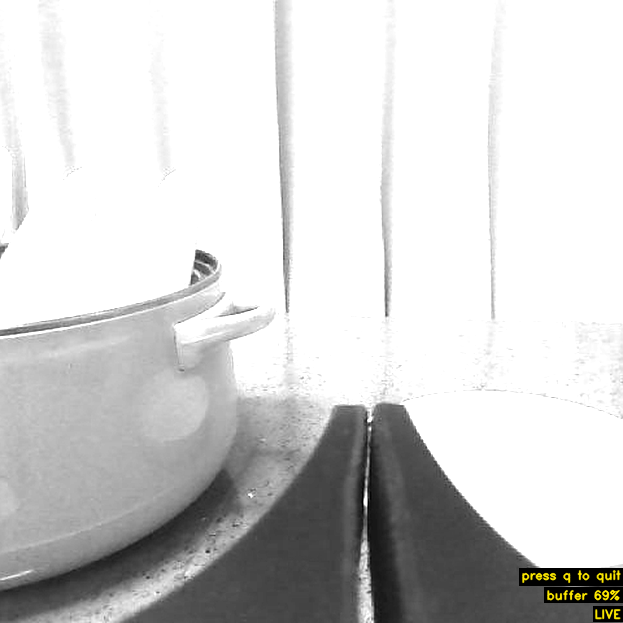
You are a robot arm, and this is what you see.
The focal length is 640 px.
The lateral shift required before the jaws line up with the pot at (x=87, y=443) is 127 mm left.
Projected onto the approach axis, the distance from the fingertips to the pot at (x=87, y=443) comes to 143 mm.
